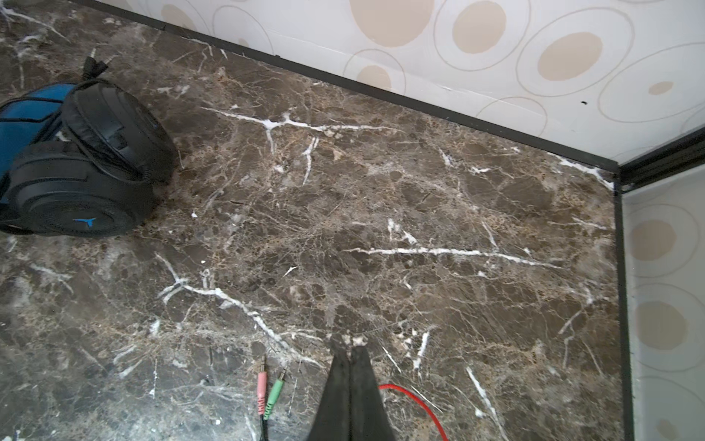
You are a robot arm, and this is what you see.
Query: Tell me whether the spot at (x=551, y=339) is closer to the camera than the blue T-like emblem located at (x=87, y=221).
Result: no
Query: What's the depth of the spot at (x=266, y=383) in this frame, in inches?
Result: 10.4 in
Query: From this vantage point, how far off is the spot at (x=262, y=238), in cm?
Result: 30.5 cm
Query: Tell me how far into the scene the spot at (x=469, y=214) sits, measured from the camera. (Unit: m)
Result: 0.333 m
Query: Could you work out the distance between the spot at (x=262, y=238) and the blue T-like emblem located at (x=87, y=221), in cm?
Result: 16.4 cm
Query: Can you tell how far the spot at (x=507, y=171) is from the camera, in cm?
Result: 35.5 cm
